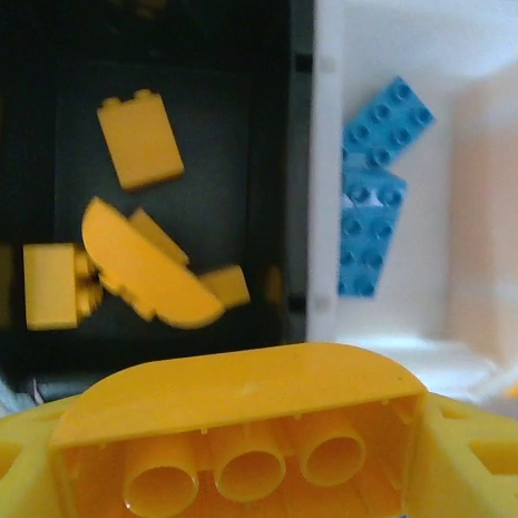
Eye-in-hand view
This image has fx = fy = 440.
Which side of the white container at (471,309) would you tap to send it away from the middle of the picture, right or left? Left.
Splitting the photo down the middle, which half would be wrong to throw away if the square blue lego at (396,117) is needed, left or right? Right.
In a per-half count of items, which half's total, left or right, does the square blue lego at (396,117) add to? Right.
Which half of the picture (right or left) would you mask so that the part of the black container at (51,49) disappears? Left.
